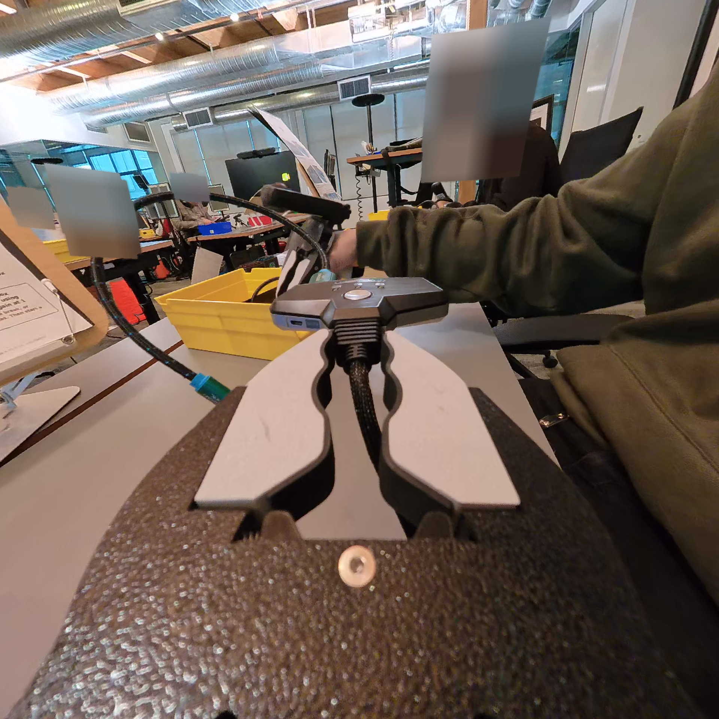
The camera is separated from the spot at <384, 458> by 0.072 meters.
The vector from the spot at <384, 458> to the spot at <188, 561> has a length of 0.042 meters.
Going straight from the spot at <564, 39> to the spot at <528, 301> covers 5.922 meters.
The distance from the camera to the spot at <657, 99> comes out to 2.824 meters.
Judging by eye, the spot at <528, 301> is 0.430 meters from the camera.
Judging by eye, the spot at <188, 561> is 0.053 meters from the camera.
The spot at <564, 39> sits 3.942 meters from the camera.
